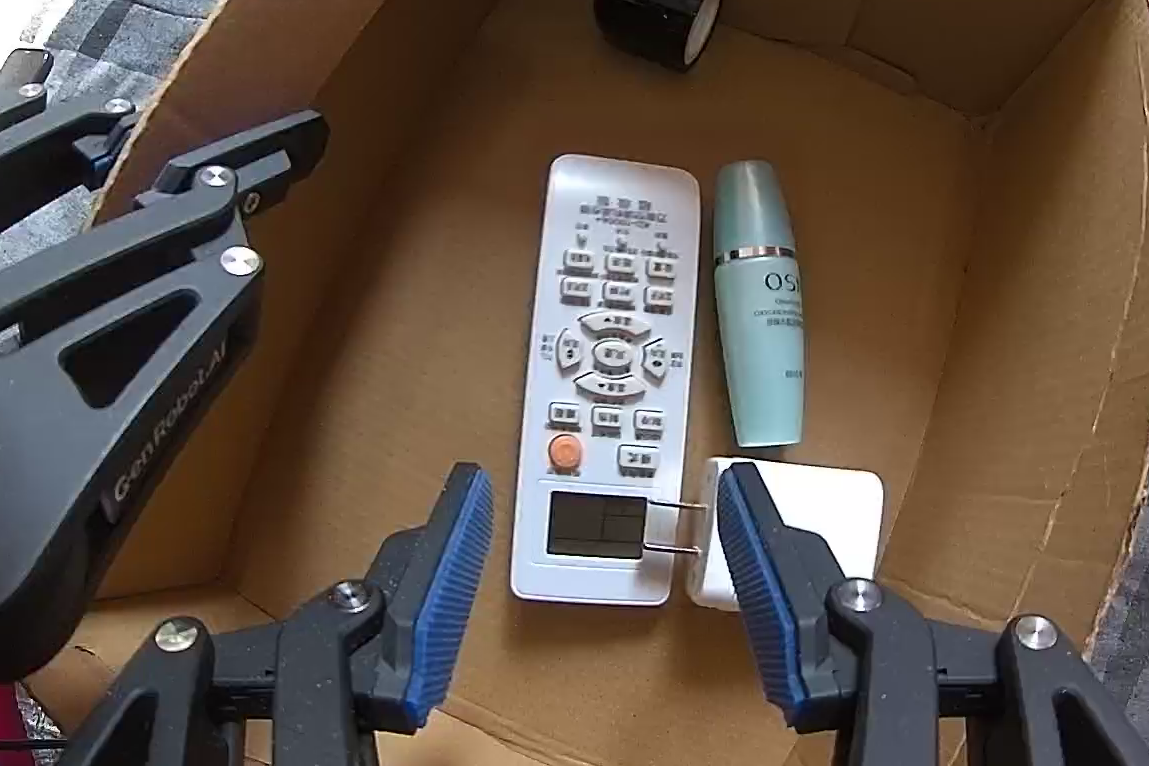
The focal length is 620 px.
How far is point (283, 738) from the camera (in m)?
0.046
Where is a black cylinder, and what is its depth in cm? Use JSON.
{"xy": [660, 12], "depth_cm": 19.2}
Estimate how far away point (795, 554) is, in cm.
8.4
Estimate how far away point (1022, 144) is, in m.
0.175
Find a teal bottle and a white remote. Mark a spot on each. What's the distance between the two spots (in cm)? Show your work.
Teal bottle: pixel (760, 307), depth ~ 17.2 cm
White remote: pixel (610, 347), depth ~ 17.4 cm
Gap in the image plane ~ 4.4 cm
Depth gap = 17.4 - 17.2 = 0.2 cm
Distance = sqrt(gap in the image plane**2 + depth gap**2) = sqrt(4.4**2 + 0.2**2) = 4.4 cm
